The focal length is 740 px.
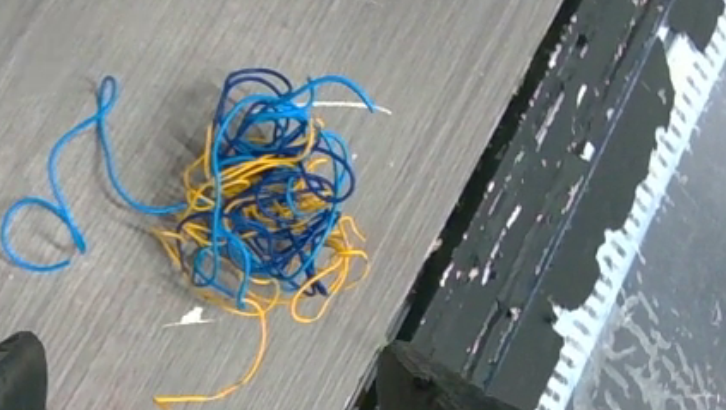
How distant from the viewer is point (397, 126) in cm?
39.1

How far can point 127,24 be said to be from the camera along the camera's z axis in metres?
0.30

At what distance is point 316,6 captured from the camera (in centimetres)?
36.0

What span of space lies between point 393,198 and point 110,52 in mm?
161

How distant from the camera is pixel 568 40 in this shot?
46.2cm

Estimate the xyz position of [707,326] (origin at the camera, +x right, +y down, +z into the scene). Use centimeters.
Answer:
(22.8, 8.4, 54.5)

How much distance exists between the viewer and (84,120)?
0.29 metres

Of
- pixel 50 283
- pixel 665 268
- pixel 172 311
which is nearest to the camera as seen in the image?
pixel 50 283

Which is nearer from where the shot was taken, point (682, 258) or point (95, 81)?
point (95, 81)

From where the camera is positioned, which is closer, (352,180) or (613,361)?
(352,180)

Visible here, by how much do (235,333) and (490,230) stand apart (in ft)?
0.53

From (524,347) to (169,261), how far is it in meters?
0.22

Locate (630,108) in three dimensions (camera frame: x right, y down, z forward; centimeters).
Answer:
(15.7, -5.7, 49.1)

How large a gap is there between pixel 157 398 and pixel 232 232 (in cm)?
8.2

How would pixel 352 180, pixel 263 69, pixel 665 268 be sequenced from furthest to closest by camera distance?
pixel 665 268 → pixel 352 180 → pixel 263 69

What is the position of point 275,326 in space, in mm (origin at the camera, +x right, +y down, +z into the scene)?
(-42, 58, 351)

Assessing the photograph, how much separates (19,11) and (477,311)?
28.1 cm

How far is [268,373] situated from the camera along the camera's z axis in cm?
34.9

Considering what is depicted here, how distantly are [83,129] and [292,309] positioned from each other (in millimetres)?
130

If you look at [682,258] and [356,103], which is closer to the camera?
[356,103]

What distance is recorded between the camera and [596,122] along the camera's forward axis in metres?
0.48

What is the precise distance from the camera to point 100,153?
29.9 centimetres

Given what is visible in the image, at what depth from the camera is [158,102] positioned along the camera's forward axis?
12.36 inches
